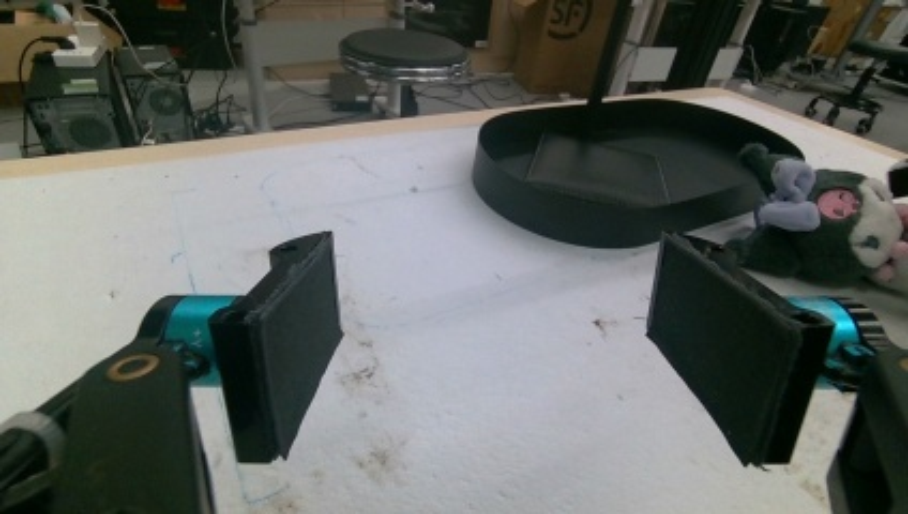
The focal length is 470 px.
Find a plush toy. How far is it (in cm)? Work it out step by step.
Pixel: (823, 240)
Edges: (812, 281), (832, 170)
Span in the image = √((832 − 812)² + (281 − 170)²) = 113 px
Real span ≈ 6.6 cm
Distance = focal length × real span / span in the image = 470 × 6.6 / 113 = 27.5 cm
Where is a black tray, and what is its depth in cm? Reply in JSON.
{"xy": [615, 172], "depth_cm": 34.3}
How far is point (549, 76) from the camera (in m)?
2.557
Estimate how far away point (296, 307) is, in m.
0.080
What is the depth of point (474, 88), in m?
2.564
